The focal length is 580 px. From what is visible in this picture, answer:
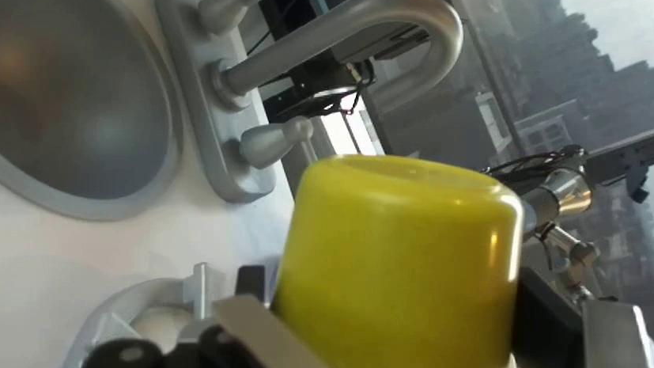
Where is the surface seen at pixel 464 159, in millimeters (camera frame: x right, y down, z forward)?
(830, -146, 3625)

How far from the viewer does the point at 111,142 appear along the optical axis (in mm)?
314

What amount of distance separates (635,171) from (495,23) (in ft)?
6.225

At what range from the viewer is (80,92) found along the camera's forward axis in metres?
0.317

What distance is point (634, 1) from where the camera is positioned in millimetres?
3025

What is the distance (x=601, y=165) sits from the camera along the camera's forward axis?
164.3 centimetres

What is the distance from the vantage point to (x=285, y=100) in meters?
1.749

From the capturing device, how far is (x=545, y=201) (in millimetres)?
1465

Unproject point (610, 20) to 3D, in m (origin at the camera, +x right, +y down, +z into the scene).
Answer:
(1.413, -0.817, 3.088)

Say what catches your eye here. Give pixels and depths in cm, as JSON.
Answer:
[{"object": "yellow cup", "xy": [402, 282], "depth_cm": 12.1}, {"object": "sink", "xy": [47, 77], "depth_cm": 30.1}, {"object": "grey faucet", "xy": [340, 29], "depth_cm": 35.6}]

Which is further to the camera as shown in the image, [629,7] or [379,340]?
[629,7]

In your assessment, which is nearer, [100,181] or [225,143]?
[100,181]

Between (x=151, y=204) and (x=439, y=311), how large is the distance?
0.728 ft

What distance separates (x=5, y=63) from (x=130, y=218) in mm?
97

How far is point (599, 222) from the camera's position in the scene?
3.397 m

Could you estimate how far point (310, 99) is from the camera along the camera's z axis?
5.774 ft

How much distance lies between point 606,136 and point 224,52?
129.59 inches

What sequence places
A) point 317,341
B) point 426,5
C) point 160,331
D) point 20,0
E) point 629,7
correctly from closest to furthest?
point 317,341
point 160,331
point 20,0
point 426,5
point 629,7
